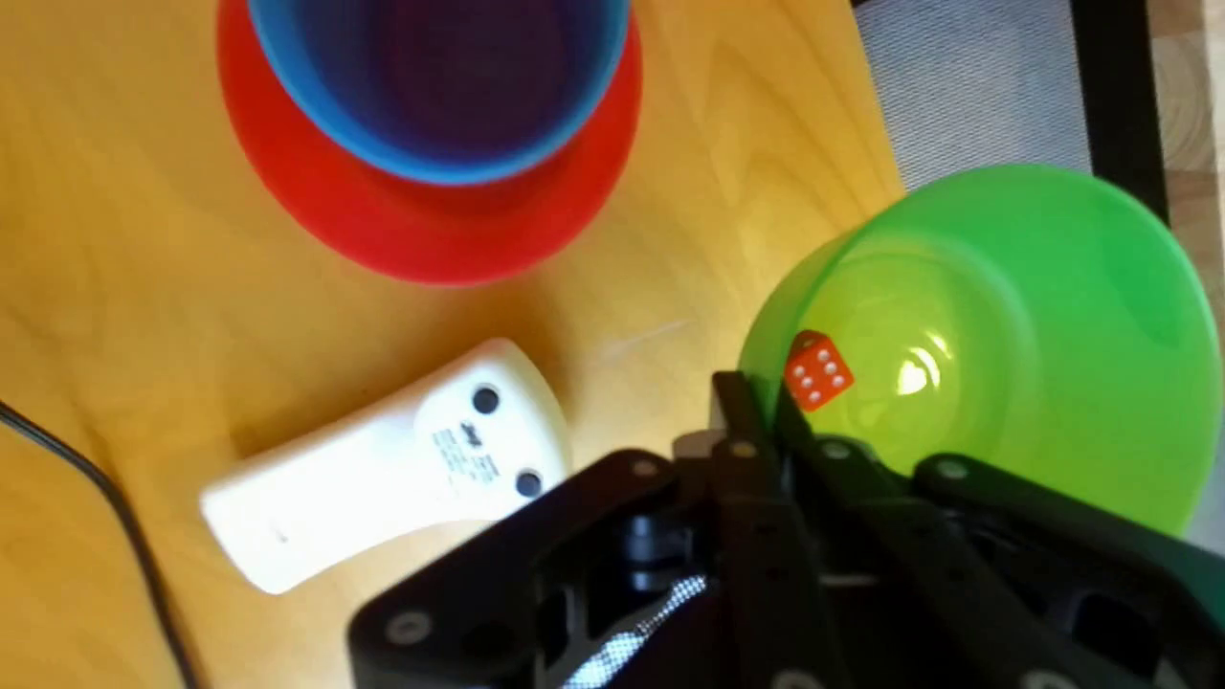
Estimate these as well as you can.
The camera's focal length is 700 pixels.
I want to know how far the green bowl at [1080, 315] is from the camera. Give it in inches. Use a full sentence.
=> The z-distance from the camera to the green bowl at [1080, 315] is 7.5 inches.
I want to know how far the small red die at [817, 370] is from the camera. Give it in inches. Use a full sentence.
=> The z-distance from the camera to the small red die at [817, 370] is 7.7 inches.
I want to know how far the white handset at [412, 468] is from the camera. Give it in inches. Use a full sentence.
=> The z-distance from the camera to the white handset at [412, 468] is 9.8 inches.
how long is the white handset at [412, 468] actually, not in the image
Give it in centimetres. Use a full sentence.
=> At full length, the white handset at [412, 468] measures close to 13.3 centimetres.
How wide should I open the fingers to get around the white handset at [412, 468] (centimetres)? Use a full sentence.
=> The real width of the white handset at [412, 468] is roughly 4.9 centimetres.
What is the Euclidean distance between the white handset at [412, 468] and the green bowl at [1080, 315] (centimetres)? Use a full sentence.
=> The segment joining the white handset at [412, 468] and the green bowl at [1080, 315] has a length of 21.3 centimetres.
